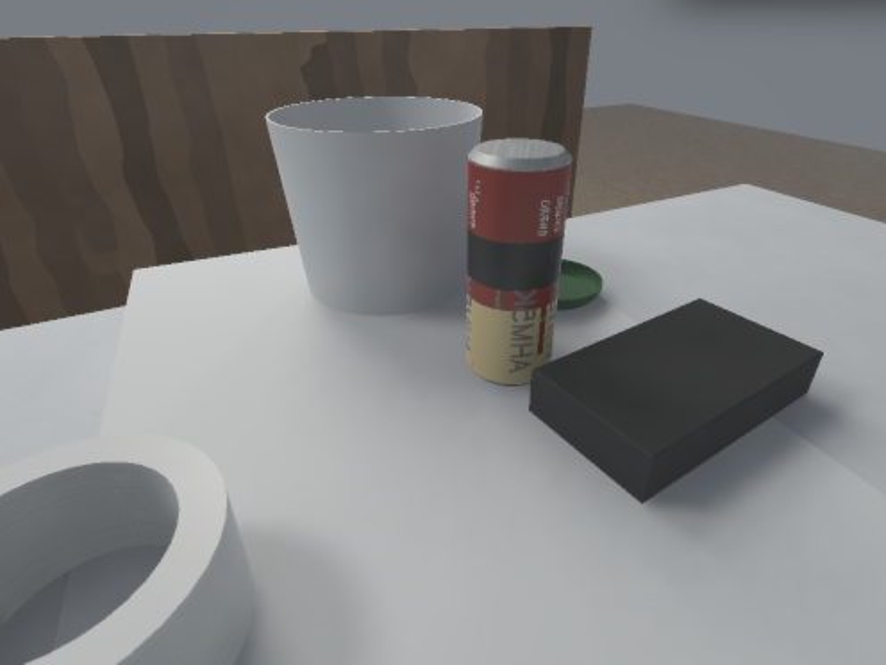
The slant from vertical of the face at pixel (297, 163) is 5 deg.
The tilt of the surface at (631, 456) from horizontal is 89 deg.
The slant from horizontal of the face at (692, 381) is 0 deg.
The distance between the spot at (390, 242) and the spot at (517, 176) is 13 centimeters.
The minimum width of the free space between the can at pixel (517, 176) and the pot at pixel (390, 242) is 5 centimeters.
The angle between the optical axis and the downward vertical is 58 deg.
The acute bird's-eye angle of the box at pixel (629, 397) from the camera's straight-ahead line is 58 deg.
